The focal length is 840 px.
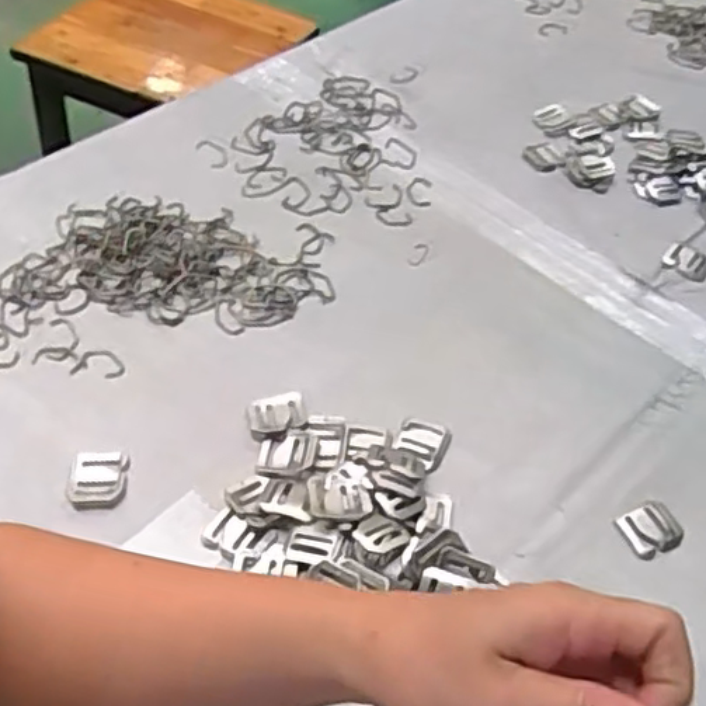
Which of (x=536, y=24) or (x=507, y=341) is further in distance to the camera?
(x=536, y=24)

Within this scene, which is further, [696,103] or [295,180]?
[696,103]

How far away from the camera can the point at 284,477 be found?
0.492 meters

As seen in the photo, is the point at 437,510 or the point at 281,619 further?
the point at 437,510

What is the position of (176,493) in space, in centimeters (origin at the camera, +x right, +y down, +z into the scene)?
(-10.2, 8.1, 49.0)

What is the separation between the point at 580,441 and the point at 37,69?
2.978ft

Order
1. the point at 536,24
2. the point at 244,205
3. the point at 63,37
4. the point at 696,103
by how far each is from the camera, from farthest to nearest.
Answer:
the point at 63,37 → the point at 536,24 → the point at 696,103 → the point at 244,205

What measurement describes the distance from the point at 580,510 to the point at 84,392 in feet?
1.021

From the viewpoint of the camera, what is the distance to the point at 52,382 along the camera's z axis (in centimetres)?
53.6

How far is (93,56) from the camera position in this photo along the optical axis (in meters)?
1.096

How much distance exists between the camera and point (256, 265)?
61.1cm

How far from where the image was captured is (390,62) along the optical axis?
2.649ft

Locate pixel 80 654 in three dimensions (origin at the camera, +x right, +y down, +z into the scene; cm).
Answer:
(-10.7, 11.9, 33.7)

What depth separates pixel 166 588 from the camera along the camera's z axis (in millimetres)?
342

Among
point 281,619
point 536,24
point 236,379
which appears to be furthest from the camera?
point 536,24

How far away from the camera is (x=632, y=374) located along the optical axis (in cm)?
56.3

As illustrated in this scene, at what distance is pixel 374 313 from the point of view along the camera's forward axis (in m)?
0.591

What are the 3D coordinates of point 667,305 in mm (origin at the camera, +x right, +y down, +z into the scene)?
(234, -35, 615)

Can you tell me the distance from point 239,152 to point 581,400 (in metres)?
0.355

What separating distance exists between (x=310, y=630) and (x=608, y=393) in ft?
1.010

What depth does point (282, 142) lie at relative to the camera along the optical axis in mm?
717

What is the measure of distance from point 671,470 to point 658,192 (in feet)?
0.945

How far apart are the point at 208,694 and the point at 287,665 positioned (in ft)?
0.124
